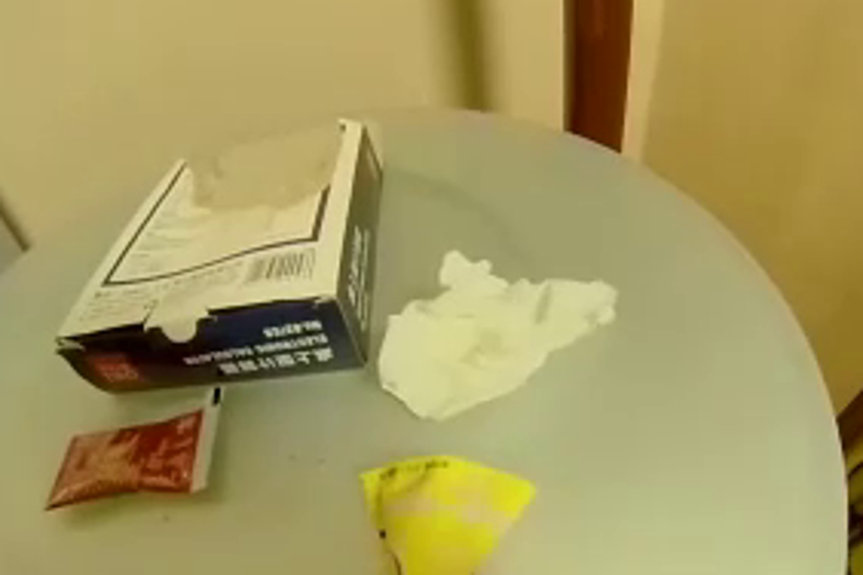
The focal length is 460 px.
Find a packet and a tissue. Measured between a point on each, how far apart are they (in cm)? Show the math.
Packet: at (133, 460), depth ≈ 15.2 cm
Tissue: at (497, 334), depth ≈ 16.5 cm
Gap across the image ≈ 14.4 cm
Depth gap = 16.5 − 15.2 = 1.3 cm
Distance = √(gap across the image² + depth gap²) = √(14.4² + 1.3²) = 14.5 cm
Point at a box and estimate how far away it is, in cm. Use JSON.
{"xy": [234, 285], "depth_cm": 15.9}
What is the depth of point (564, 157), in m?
0.276
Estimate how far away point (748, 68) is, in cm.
52.0
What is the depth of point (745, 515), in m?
0.128
